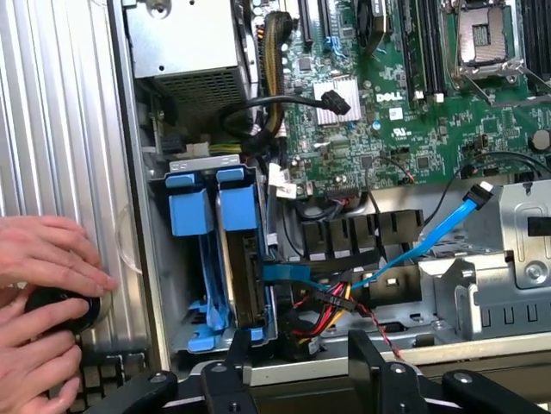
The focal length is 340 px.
- Answer this for the image: the spot at (x=98, y=50) closer to the camera than the disk at (x=239, y=258)? True or false?
= false
- Answer this for the image: the look-alike carrier at (x=188, y=216) closer to the camera than the spot at (x=301, y=167)? True or false?
= true
- Answer this for the image: the spot at (x=536, y=191) closer to the camera than the spot at (x=305, y=35)? True or false?
= true
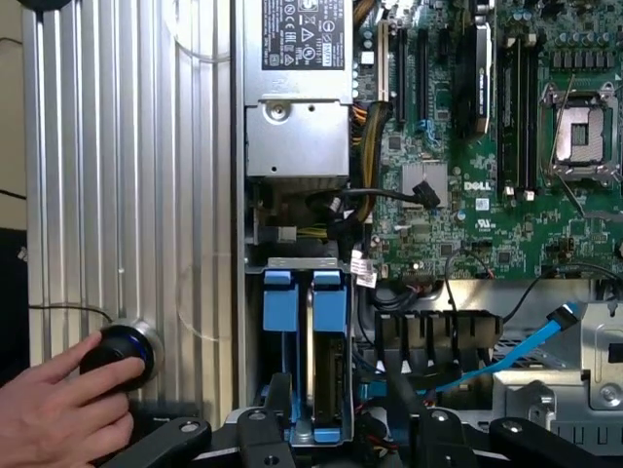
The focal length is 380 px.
- Answer this for the image: the grey power supply at (x=296, y=89) closer to the camera than the motherboard at (x=486, y=175)? True or false?
= true
- Answer this for the image: the spot at (x=38, y=26) closer to the camera than the look-alike drive at (x=278, y=304)? True or false?
= false
- Answer this for the image: the spot at (x=593, y=204) closer to the camera than the disk at (x=330, y=367)? True or false?
= false
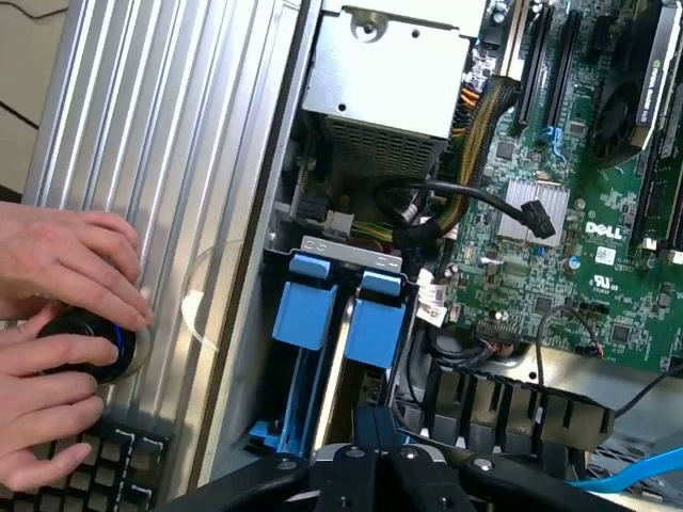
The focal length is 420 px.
- Answer this for the image: the spot at (x=678, y=335) closer to the camera than the disk at (x=376, y=325)? True or false?
= false
- Answer this for the image: the look-alike blue-framed drive at (x=304, y=309) closer to the camera than the black knob at (x=105, y=370)? True or false?
= true
- Answer this for the image: the spot at (x=27, y=45) closer to the camera than the spot at (x=256, y=134)? True or false?
= false
